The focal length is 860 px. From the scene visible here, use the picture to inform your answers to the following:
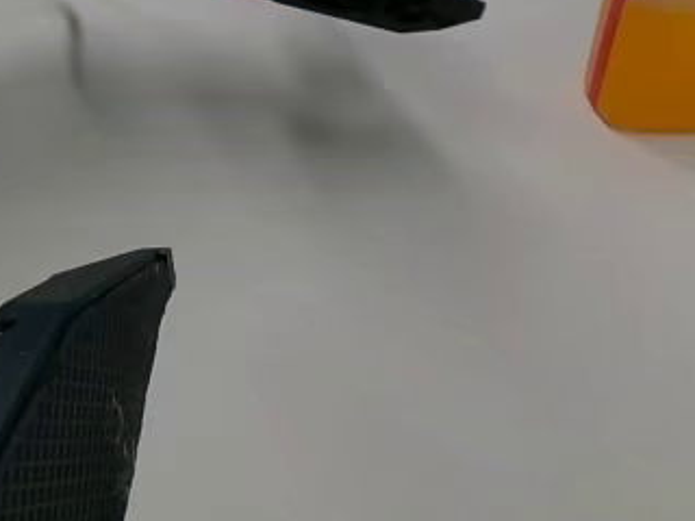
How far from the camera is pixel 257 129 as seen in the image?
34.8 centimetres

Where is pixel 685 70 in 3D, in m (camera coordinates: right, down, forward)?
(0.138, -0.078, 0.341)

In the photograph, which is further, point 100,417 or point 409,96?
point 409,96

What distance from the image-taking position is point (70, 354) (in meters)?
0.074

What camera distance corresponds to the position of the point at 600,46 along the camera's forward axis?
35.1 cm

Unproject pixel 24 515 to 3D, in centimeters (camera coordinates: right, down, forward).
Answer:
(-2.4, 1.9, 6.6)

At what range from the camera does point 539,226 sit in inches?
12.19

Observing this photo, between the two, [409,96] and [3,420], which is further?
[409,96]

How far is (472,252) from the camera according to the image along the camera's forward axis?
29.6 cm

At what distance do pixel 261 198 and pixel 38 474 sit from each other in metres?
0.249

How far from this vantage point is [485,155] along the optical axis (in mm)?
342

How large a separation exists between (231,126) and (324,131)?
0.038 meters

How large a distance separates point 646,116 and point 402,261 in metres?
0.141

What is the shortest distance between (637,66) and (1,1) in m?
0.308

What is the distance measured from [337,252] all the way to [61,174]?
0.111m

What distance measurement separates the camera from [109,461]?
8.3 cm

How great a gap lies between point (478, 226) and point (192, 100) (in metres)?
0.138

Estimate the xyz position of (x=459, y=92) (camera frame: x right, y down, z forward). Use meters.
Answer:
(0.050, -0.076, 0.378)

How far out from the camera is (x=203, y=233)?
29.8cm

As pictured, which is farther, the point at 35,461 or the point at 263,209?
the point at 263,209

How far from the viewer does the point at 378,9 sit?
29.4 centimetres
